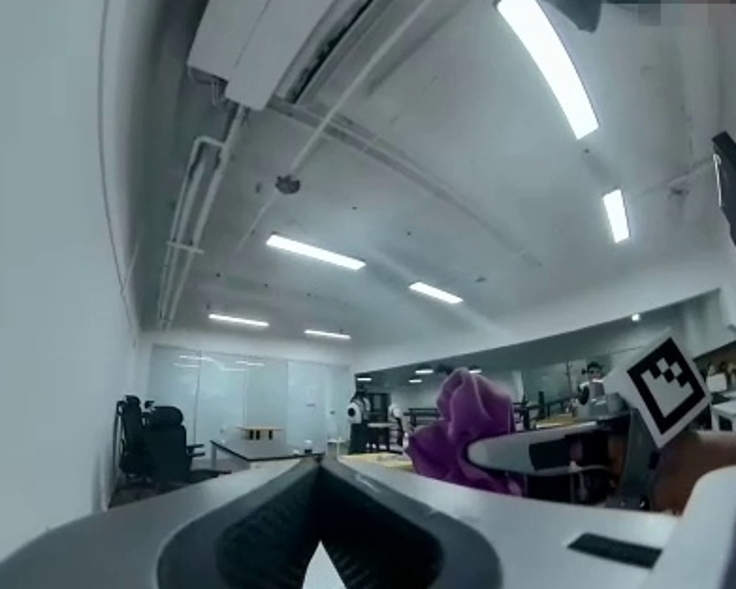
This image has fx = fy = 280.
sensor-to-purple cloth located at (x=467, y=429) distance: 21 cm
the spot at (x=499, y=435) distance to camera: 20 cm
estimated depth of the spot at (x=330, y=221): 373 cm
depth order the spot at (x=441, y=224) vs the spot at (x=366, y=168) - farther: the spot at (x=441, y=224)
